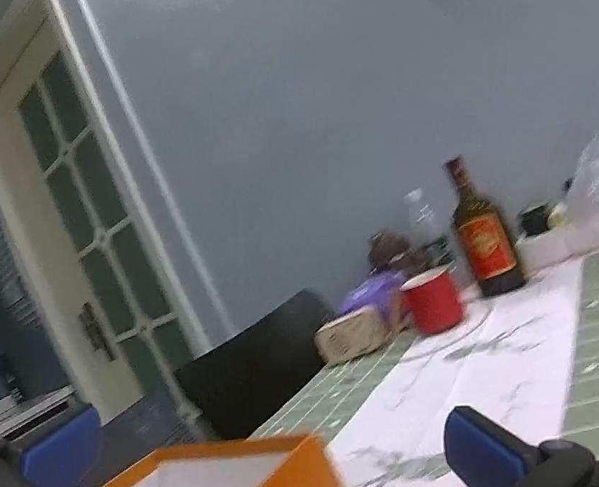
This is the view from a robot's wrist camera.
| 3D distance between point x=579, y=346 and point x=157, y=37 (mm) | 1277 |
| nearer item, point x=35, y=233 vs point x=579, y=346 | point x=579, y=346 |
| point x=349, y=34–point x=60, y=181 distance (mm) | 1334 |
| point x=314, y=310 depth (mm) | 1116 |
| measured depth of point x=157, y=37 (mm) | 1364 |
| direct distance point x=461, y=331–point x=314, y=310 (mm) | 378 |
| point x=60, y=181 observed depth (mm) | 1929 |
